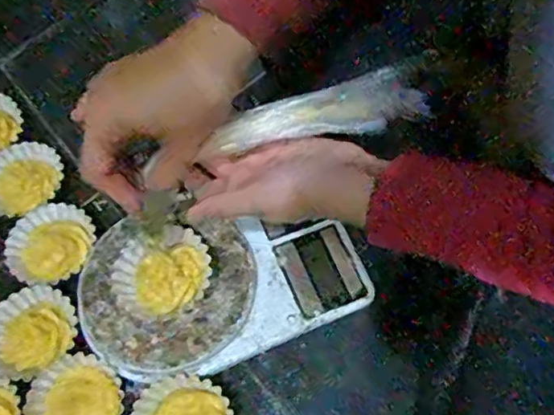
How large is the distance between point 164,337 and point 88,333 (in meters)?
0.06

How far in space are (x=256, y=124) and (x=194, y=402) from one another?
209 mm

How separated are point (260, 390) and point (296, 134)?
19.7 centimetres

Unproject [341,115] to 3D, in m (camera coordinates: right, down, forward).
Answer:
(0.042, -0.059, 0.378)

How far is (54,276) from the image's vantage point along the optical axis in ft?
1.61

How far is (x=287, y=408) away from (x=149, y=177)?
0.655 ft

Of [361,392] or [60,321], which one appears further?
[60,321]

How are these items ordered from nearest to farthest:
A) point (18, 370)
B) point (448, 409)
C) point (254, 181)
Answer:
1. point (254, 181)
2. point (448, 409)
3. point (18, 370)

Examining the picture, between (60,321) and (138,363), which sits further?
(60,321)

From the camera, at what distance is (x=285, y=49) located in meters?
0.37

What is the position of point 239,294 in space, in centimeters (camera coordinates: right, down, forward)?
(-2.8, 6.7, 44.9)

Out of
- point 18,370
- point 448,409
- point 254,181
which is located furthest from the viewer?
point 18,370

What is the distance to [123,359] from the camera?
43.9 cm

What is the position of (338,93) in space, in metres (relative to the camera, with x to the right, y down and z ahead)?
(0.041, -0.073, 0.376)

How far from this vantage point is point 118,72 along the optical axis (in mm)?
348

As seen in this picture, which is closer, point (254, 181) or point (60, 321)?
point (254, 181)

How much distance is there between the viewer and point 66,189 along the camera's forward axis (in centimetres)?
53.0

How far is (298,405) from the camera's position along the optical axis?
17.06 inches

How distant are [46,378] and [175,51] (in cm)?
27.1

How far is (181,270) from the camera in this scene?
17.24 inches

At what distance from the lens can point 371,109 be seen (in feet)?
1.23

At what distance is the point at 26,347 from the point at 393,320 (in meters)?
0.29

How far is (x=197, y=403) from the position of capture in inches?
16.82
